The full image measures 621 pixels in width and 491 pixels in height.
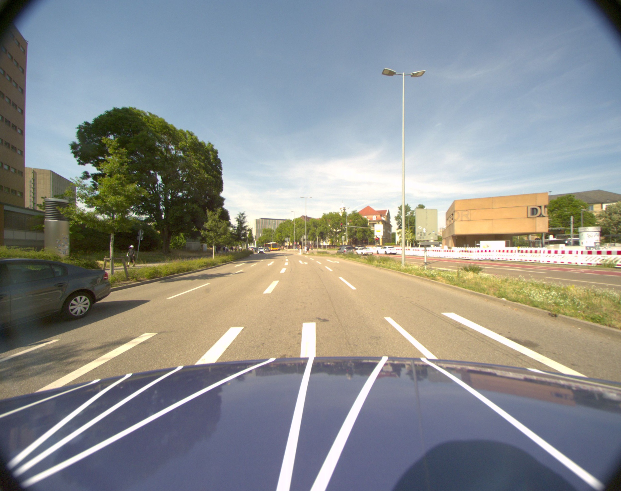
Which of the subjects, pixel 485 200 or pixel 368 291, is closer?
pixel 368 291

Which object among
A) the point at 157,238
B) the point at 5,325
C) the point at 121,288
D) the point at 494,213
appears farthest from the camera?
the point at 157,238

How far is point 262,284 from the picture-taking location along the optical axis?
32.5ft

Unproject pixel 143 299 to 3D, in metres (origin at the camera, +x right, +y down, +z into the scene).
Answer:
(-5.80, 1.77, 7.53)

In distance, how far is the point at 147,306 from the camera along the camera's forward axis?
6.49m

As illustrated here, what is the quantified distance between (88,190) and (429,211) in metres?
15.1

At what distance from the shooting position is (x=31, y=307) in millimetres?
4136

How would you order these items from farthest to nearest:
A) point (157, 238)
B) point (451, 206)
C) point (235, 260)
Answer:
point (157, 238) > point (451, 206) > point (235, 260)

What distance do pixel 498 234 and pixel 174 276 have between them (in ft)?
124

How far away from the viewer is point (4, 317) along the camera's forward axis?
3749 millimetres

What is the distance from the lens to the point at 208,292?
27.9 ft

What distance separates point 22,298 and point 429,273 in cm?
1286

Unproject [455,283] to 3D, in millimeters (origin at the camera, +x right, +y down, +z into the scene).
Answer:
(5231, 1270, 7925)

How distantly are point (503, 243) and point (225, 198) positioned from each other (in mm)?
38182

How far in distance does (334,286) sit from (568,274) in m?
12.8

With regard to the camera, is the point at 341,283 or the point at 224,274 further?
the point at 224,274

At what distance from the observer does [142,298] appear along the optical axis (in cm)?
773

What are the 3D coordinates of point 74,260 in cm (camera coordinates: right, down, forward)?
(-1427, 75, 1313)

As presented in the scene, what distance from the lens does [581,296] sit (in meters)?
5.99

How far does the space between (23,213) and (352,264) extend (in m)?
29.3

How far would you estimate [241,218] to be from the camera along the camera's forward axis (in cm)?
3246

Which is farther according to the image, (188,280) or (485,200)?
(485,200)

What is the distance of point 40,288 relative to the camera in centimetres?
434
